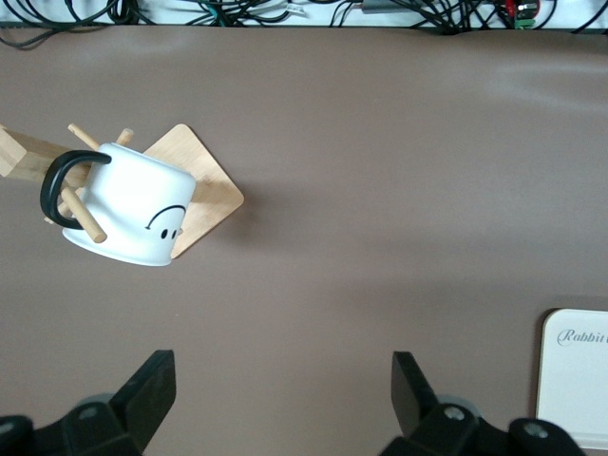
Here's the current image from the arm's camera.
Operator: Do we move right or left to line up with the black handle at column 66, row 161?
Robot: Left.
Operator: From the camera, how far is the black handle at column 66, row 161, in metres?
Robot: 0.272 m.
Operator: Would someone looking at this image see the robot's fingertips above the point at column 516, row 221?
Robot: No.
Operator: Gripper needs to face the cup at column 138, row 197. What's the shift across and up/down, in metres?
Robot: Left 0.130 m and up 0.079 m.
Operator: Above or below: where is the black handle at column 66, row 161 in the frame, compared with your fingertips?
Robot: Above.
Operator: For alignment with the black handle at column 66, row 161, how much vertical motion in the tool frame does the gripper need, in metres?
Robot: Up 0.105 m.
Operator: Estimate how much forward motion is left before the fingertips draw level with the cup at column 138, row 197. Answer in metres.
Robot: 0.147 m.
